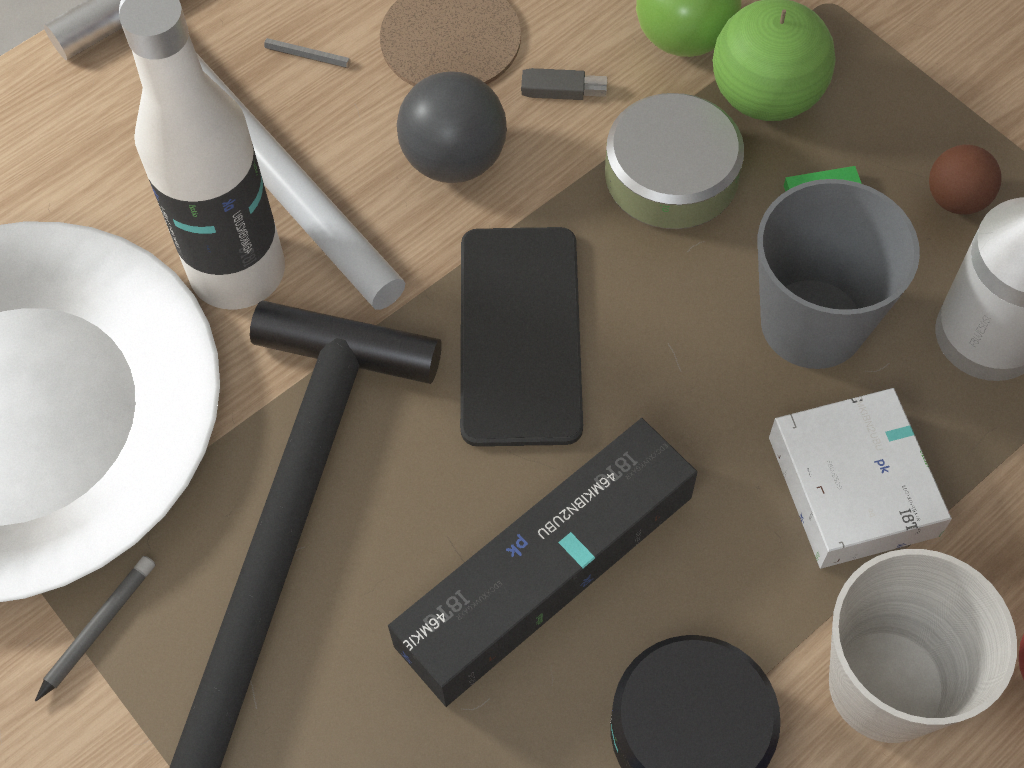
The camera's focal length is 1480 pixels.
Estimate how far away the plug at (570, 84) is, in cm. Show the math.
True size ≈ 5.5 cm
Edges: (522, 82), (606, 86)
Size in the image = √((606 - 522)² + (86 - 82)²) = 84 px
Depth = focal length × true size / size in the image = 1480 × 5.5 / 84 = 96.9 cm
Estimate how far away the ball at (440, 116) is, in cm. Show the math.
True size ≈ 6.7 cm
Edges: (412, 88), (490, 166)
Size in the image = √((490 - 412)² + (166 - 88)²) = 110 px
Depth = focal length × true size / size in the image = 1480 × 6.7 / 110 = 90.1 cm
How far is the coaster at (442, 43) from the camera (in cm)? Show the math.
True size ≈ 9.3 cm
Edges: (380, 43), (519, 43)
Size in the image = 519 - 380 = 139 px
Depth = focal length × true size / size in the image = 1480 × 9.3 / 139 = 99.0 cm
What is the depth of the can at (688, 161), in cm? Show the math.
True size ≈ 8.3 cm
Edges: (606, 161), (742, 161)
Size in the image = 742 - 606 = 136 px
Depth = focal length × true size / size in the image = 1480 × 8.3 / 136 = 90.3 cm
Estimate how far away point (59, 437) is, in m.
0.861
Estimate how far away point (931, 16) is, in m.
1.004
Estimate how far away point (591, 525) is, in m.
0.793
